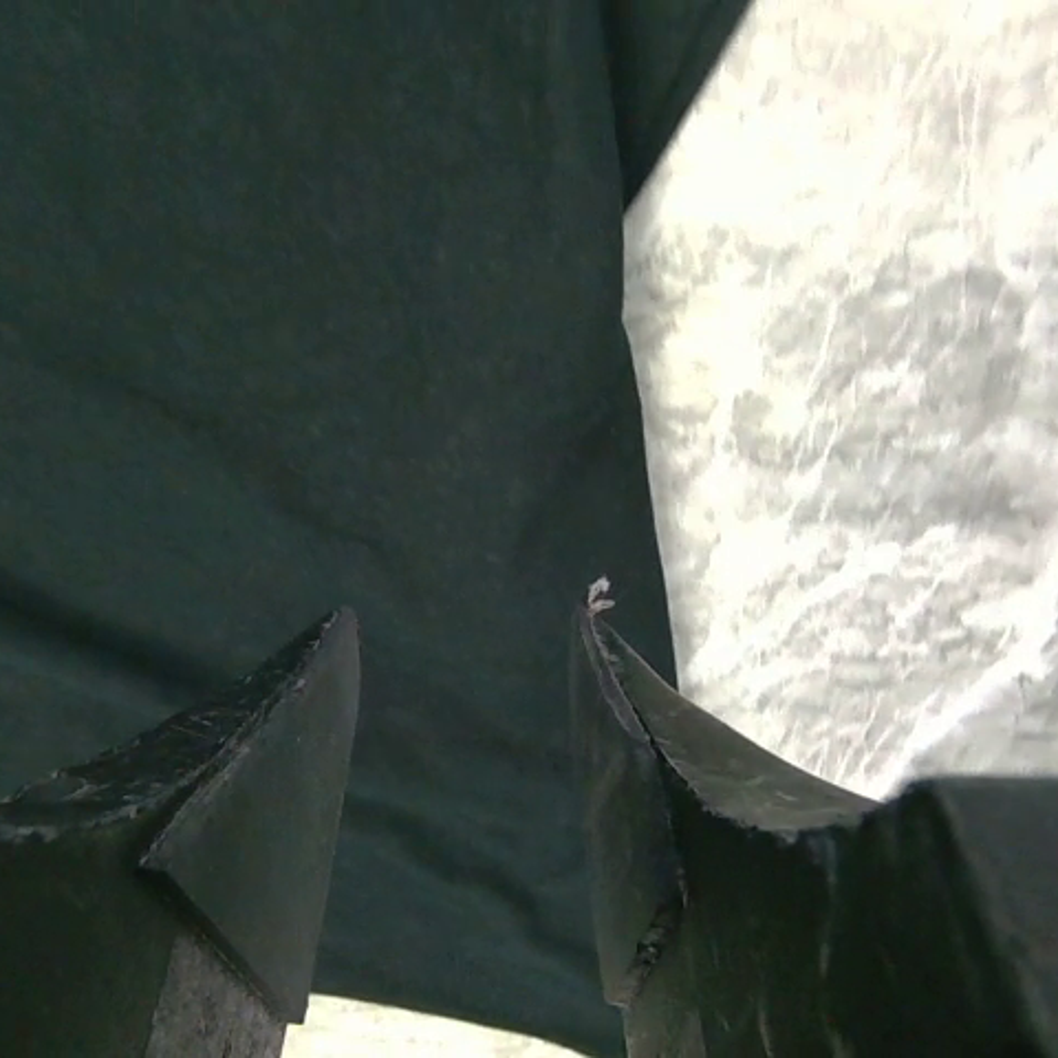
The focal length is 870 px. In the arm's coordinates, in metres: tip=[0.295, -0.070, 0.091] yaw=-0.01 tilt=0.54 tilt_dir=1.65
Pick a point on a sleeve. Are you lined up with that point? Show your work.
Sleeve: at (666, 45)
Where the gripper would land: (490, 494)
Error right in the picture ≈ 0.038 m
Error up in the picture ≈ 0.103 m
Picture right, in the arm's axes = (cos(yaw), sin(yaw)) = (cos(-0.01), sin(-0.01)) = (1.000, -0.010)
Picture up, in the arm's axes = (-sin(yaw), cos(yaw)) = (0.010, 1.000)
Move = error right × picture right + error up × picture up = 0.038 × (1.000, -0.010) + 0.103 × (0.010, 1.000) = (0.039, 0.103) m
Target = tip + move = (0.295, -0.070) + (0.039, 0.103) = (0.334, 0.033) m
Length of the move = √(0.039² + 0.103²) = 0.110 m
Lined up (within 0.02 m)? 0.110 ≥ 0.02, so no
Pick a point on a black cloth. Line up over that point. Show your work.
Black cloth: at (197, 320)
Where the gripper would land: (490, 494)
Error right in the picture ≈ -0.071 m
Error up in the picture ≈ 0.044 m
Picture right, in the arm's axes = (cos(yaw), sin(yaw)) = (cos(-0.01), sin(-0.01)) = (1.000, -0.010)
Picture up, in the arm's axes = (-sin(yaw), cos(yaw)) = (0.010, 1.000)
Move = error right × picture right + error up × picture up = -0.071 × (1.000, -0.010) + 0.044 × (0.010, 1.000) = (-0.071, 0.045) m
Target = tip + move = (0.295, -0.070) + (-0.071, 0.045) = (0.224, -0.025) m
Length of the move = √((-0.071)² + 0.045²) = 0.084 m
Lined up to begin with (within 0.02 m)? 0.084 ≥ 0.02, so no
